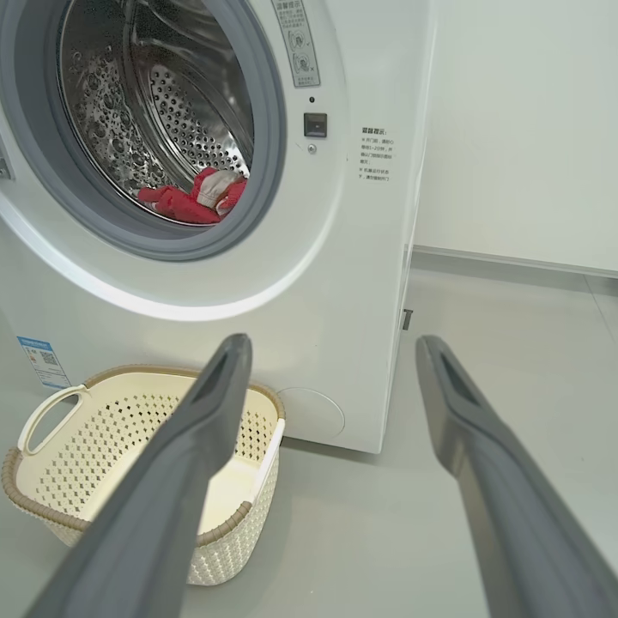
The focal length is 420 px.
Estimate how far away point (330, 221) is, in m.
0.399
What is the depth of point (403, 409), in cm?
67.2
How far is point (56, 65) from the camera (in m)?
0.455
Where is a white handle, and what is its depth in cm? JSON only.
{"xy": [79, 389], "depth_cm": 51.5}
